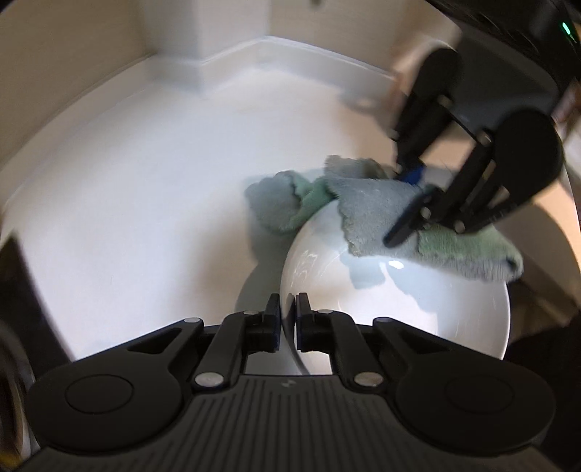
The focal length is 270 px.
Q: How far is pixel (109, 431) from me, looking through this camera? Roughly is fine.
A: ~4 cm
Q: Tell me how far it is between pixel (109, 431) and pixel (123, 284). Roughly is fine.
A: ~24 cm
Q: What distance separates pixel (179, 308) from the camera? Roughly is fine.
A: ~23 cm
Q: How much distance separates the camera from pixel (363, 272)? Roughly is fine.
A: ~21 cm
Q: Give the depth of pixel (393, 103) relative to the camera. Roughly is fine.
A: ~40 cm
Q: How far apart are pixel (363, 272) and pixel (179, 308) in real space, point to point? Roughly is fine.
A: ~17 cm
